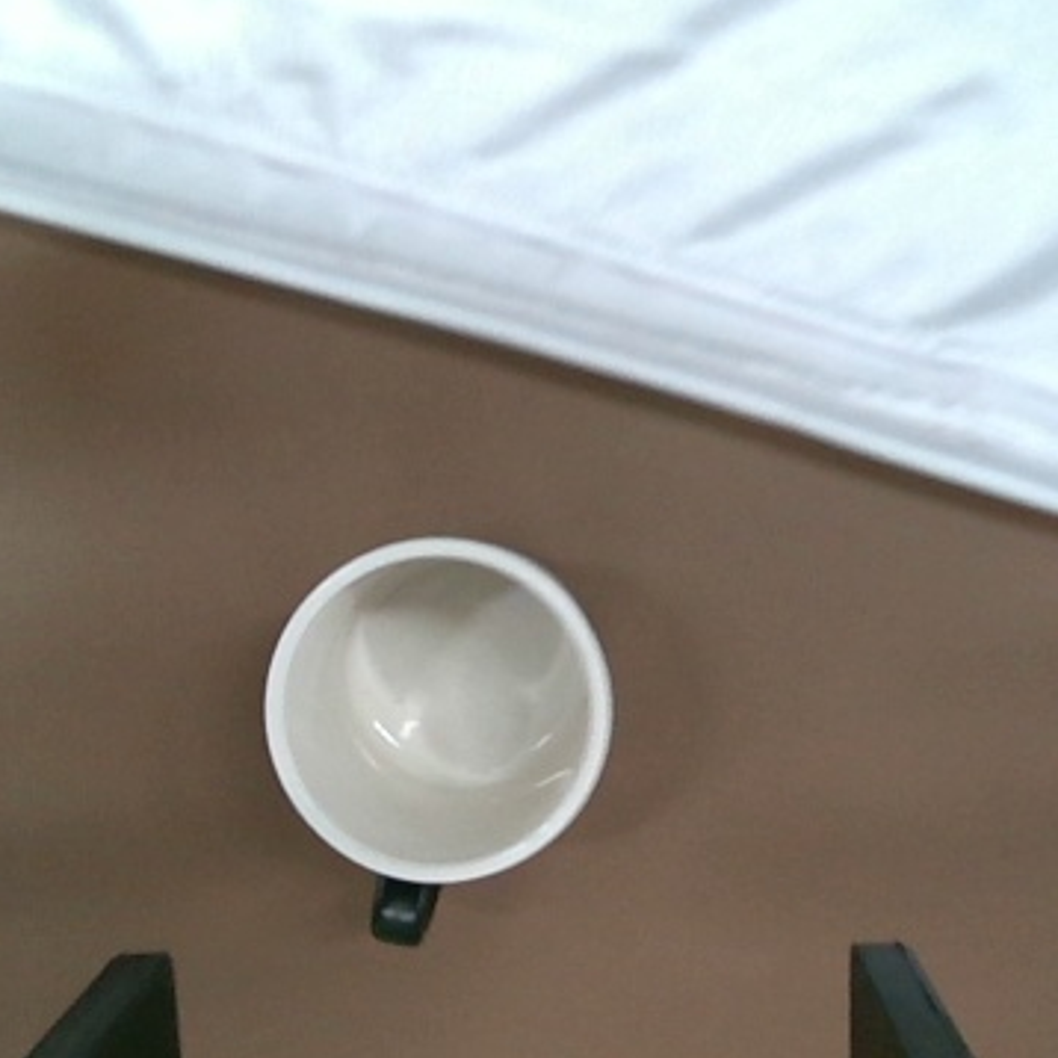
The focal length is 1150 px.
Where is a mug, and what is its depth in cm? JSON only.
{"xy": [441, 693], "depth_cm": 38.7}
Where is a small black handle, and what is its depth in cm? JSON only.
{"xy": [400, 905], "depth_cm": 36.0}
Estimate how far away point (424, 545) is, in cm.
33.2
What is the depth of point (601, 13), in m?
0.39
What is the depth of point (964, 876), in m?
0.40
